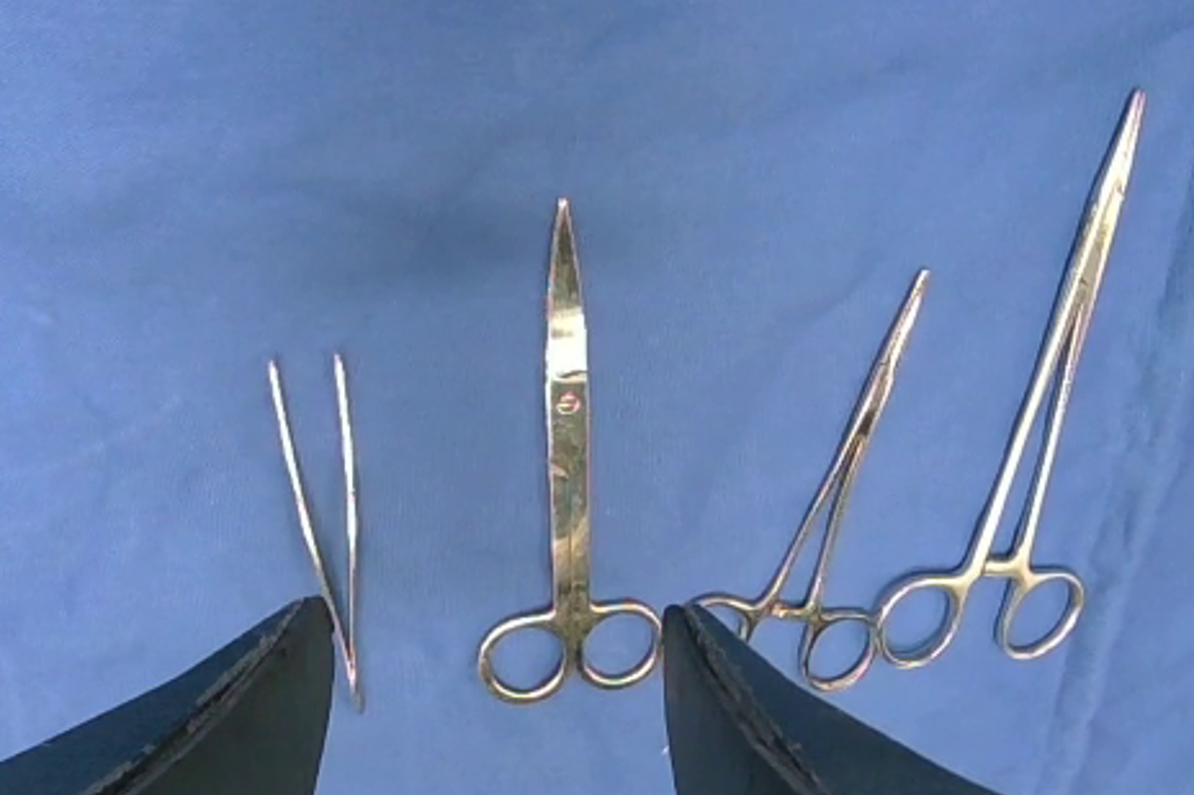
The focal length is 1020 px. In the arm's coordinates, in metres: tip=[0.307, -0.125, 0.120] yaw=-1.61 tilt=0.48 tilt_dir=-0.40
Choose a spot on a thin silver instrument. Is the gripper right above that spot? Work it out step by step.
Thin silver instrument: at (274, 376)
Where the gripper would land: (443, 394)
Gap right in the picture ≈ -0.038 m
Gap up in the picture ≈ 0.008 m
Picture right, in the arm's axes = (cos(yaw), sin(yaw)) = (cos(-1.61), sin(-1.61)) = (-0.039, -0.999)
Picture up, in the arm's axes = (-sin(yaw), cos(yaw)) = (0.999, -0.039)
Move = gap right × picture right + gap up × picture up = -0.038 × (-0.039, -0.999) + 0.008 × (0.999, -0.039) = (0.009, 0.038) m
Goal = tip + move = (0.307, -0.125) + (0.009, 0.038) = (0.316, -0.087) m
Distance to move = √(0.009² + 0.038²) = 0.039 m
Lined up (within 0.02 m)? 0.039 ≥ 0.02, so no
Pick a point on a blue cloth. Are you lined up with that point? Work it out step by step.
Blue cloth: at (73, 147)
Where the gripper would land: (443, 394)
Gap right in the picture ≈ -0.073 m
Gap up in the picture ≈ 0.059 m
Picture right, in the arm's axes = (cos(yaw), sin(yaw)) = (cos(-1.61), sin(-1.61)) = (-0.039, -0.999)
Picture up, in the arm's axes = (-sin(yaw), cos(yaw)) = (0.999, -0.039)
Move = gap right × picture right + gap up × picture up = -0.073 × (-0.039, -0.999) + 0.059 × (0.999, -0.039) = (0.062, 0.071) m
Goal = tip + move = (0.307, -0.125) + (0.062, 0.071) = (0.369, -0.054) m
Distance to move = √(0.062² + 0.071²) = 0.094 m
Lined up (within 0.02 m)? 0.094 ≥ 0.02, so no
